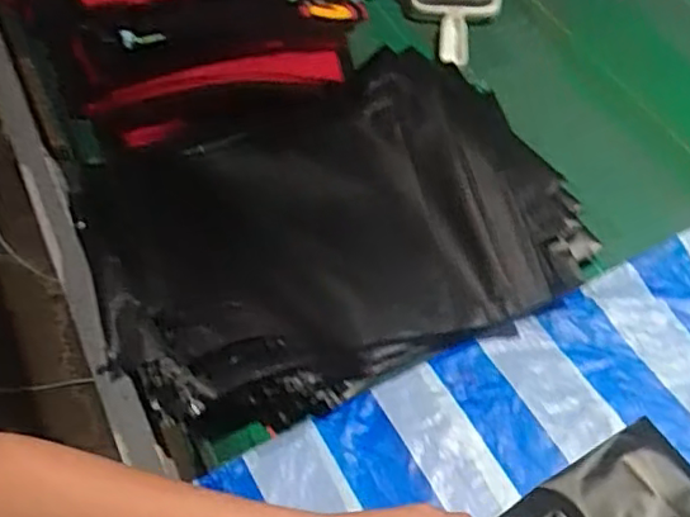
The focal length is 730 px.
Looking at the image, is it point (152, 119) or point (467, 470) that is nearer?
point (467, 470)

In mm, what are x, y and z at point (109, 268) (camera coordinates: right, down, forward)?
(-207, 11, 691)

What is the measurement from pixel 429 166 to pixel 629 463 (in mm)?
358

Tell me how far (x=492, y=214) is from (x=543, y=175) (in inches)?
2.49

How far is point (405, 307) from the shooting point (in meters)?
0.671

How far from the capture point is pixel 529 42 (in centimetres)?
92.5

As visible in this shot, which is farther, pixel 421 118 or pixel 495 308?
pixel 421 118

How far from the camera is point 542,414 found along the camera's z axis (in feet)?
2.069

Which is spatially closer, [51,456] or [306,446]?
[51,456]

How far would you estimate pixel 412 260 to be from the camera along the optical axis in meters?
0.711

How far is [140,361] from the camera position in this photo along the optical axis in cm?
62.5

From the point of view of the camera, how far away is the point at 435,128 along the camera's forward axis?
0.769 meters

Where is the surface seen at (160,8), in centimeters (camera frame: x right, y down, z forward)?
(-16.3, -22.6, 71.3)

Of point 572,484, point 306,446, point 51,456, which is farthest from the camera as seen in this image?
point 306,446

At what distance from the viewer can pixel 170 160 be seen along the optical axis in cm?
81.9

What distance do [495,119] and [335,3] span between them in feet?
0.696

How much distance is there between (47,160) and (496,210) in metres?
0.481

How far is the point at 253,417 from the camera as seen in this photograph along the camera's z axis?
0.633 m

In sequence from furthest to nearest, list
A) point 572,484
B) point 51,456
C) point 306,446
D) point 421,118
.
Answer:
point 421,118, point 306,446, point 572,484, point 51,456

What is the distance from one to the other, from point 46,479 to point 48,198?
1.607 ft

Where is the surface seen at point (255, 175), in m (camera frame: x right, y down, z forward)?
(-0.092, -0.088, 0.817)

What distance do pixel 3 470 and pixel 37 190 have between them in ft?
1.576

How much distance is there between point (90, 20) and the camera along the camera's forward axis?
0.701 m
